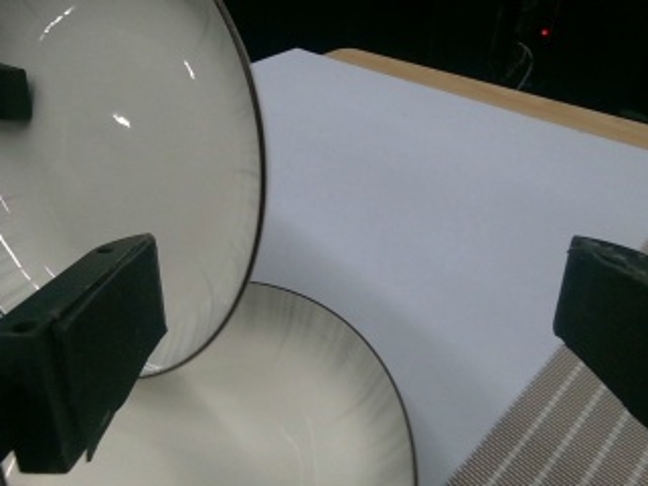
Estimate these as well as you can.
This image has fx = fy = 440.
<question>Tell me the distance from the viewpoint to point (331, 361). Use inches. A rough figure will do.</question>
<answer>8 inches or so.</answer>
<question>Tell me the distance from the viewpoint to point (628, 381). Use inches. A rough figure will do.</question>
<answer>3 inches or so.</answer>
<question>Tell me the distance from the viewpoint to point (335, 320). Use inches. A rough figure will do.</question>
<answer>8 inches or so.</answer>
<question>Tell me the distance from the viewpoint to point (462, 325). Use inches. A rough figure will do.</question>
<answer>10 inches or so.</answer>
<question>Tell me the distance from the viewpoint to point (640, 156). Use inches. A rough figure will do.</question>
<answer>14 inches or so.</answer>
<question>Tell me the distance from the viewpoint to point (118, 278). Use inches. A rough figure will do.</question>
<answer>3 inches or so.</answer>
